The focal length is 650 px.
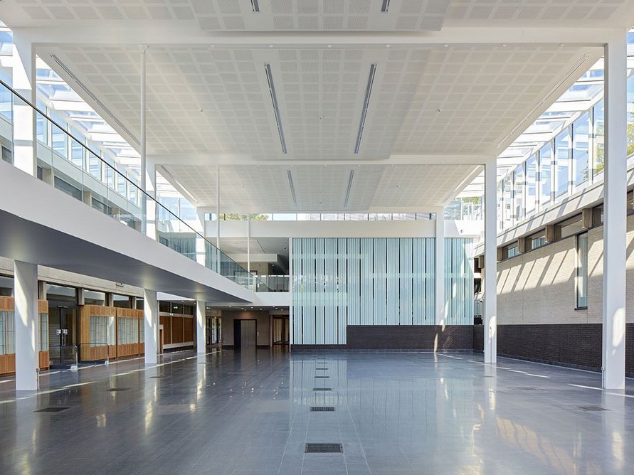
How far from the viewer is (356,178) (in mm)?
24179

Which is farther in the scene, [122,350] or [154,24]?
[122,350]

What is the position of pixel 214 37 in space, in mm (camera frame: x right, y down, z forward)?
(-1915, -3743, 12125)

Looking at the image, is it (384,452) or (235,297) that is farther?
(235,297)

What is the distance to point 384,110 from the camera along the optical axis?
16.1 meters

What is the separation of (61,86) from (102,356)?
10201 mm

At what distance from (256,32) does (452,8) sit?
358 cm

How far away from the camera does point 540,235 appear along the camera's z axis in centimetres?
2357

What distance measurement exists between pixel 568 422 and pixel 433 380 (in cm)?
655

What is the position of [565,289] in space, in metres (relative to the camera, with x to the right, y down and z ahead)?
(7.82, 1.65, 20.49)

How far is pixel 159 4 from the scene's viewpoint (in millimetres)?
11230

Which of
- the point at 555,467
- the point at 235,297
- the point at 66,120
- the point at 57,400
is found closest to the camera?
the point at 555,467

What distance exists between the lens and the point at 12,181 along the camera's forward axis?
734 cm

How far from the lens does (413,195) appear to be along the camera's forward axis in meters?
28.7

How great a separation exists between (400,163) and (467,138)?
2633mm

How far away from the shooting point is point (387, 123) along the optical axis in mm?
17196

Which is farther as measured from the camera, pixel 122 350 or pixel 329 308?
pixel 329 308

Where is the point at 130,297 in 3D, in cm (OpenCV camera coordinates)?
(-811, 262, 2820)

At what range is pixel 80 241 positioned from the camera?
959 centimetres

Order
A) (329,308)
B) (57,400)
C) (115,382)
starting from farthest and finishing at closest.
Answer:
1. (329,308)
2. (115,382)
3. (57,400)

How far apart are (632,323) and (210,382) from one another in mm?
10047

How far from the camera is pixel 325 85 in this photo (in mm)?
14478

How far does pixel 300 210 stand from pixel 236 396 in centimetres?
2007
